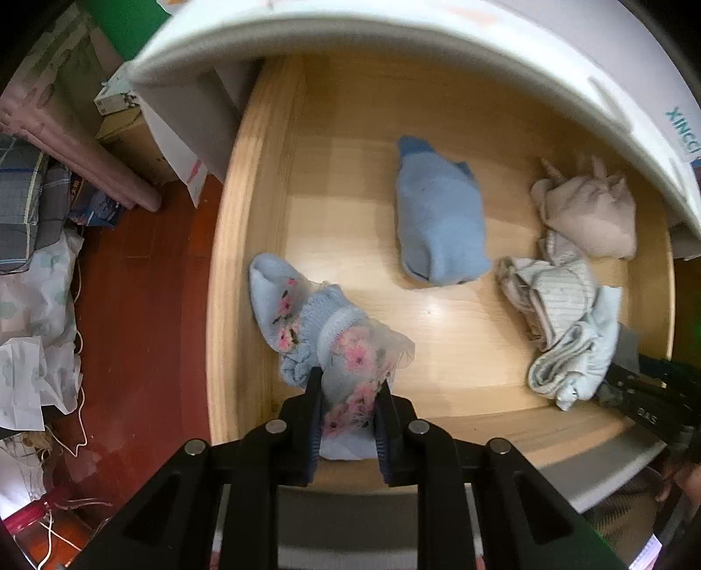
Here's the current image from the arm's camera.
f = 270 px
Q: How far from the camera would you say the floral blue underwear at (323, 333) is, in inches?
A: 4.5 inches
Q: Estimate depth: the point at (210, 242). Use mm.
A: 506 millimetres
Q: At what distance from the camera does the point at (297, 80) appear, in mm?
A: 142 millimetres
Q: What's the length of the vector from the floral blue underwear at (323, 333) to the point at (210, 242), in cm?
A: 49.9 centimetres
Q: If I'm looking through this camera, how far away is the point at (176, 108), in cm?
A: 8.1 centimetres
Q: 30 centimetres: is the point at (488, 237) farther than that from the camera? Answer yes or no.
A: no
